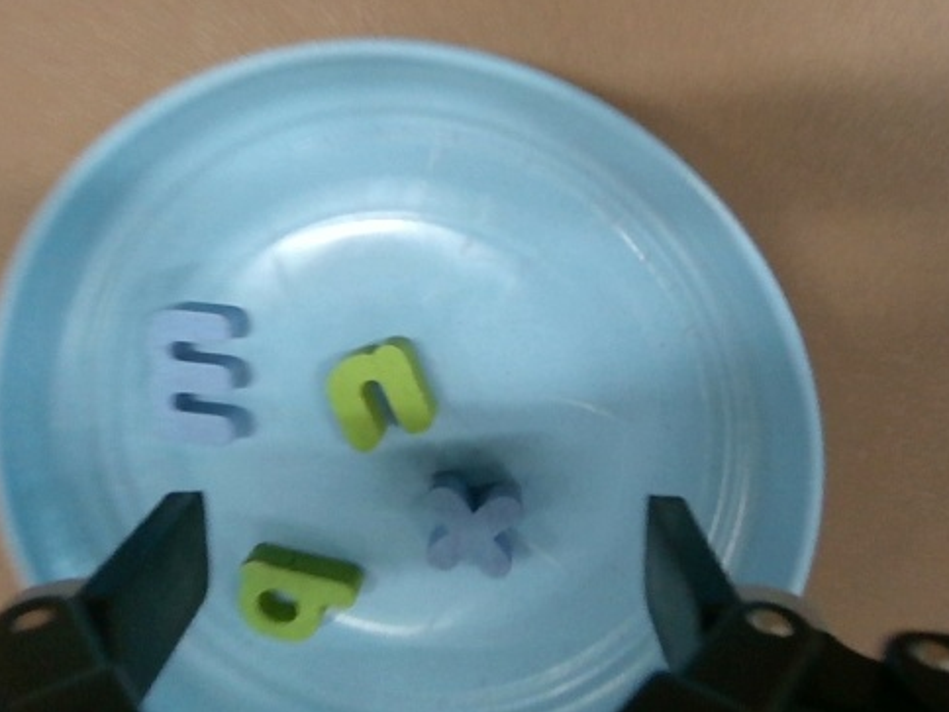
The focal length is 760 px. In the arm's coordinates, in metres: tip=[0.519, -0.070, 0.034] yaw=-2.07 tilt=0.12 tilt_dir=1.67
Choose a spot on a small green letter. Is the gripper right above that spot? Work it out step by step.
Small green letter: at (383, 395)
Spot straight below the gripper: (443, 478)
Offset right in the picture ≈ -0.015 m
Offset up in the picture ≈ 0.020 m
Picture right, in the arm's axes = (cos(yaw), sin(yaw)) = (cos(-2.07), sin(-2.07)) = (-0.479, -0.878)
Picture up, in the arm's axes = (-sin(yaw), cos(yaw)) = (0.878, -0.479)
Move = offset right × picture right + offset up × picture up = -0.015 × (-0.479, -0.878) + 0.020 × (0.878, -0.479) = (0.025, 0.004) m
New position = tip + move = (0.519, -0.070) + (0.025, 0.004) = (0.544, -0.066) m
Length of the move = √(0.025² + 0.004²) = 0.025 m
Lined up (within 0.02 m)? 0.025 ≥ 0.02, so no
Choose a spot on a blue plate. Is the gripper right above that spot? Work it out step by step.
Blue plate: at (661, 283)
Spot straight below the gripper: (443, 478)
Offset right in the picture ≈ 0.053 m
Offset up in the picture ≈ 0.051 m
Picture right, in the arm's axes = (cos(yaw), sin(yaw)) = (cos(-2.07), sin(-2.07)) = (-0.479, -0.878)
Picture up, in the arm's axes = (-sin(yaw), cos(yaw)) = (0.878, -0.479)
Move = offset right × picture right + offset up × picture up = 0.053 × (-0.479, -0.878) + 0.051 × (0.878, -0.479) = (0.019, -0.071) m
New position = tip + move = (0.519, -0.070) + (0.019, -0.071) = (0.538, -0.141) m
Length of the move = √(0.019² + (-0.071)²) = 0.073 m
Lined up (within 0.02 m)? 0.073 ≥ 0.02, so no
